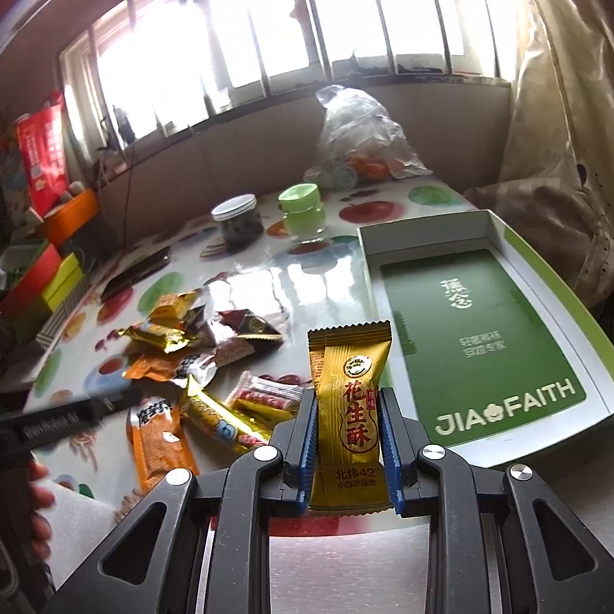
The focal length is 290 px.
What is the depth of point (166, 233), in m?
0.568
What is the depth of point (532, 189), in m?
0.456
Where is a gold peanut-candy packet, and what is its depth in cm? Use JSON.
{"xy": [352, 405], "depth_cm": 10.3}
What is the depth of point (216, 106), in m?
0.481
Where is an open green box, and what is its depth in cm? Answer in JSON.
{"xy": [482, 330], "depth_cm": 20.1}
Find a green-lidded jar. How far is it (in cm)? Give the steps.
Position in the image: (301, 210)
Endpoints: (283, 217), (323, 208)
Apparent size = sqrt((323 - 283)^2 + (217 - 208)^2) = 41 px
Actual size: about 5.2 cm
Distance from the camera = focal length * actual size / apparent size = 290 * 5.2 / 41 = 36.8 cm
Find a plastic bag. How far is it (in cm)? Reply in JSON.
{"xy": [360, 137], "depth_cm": 42.4}
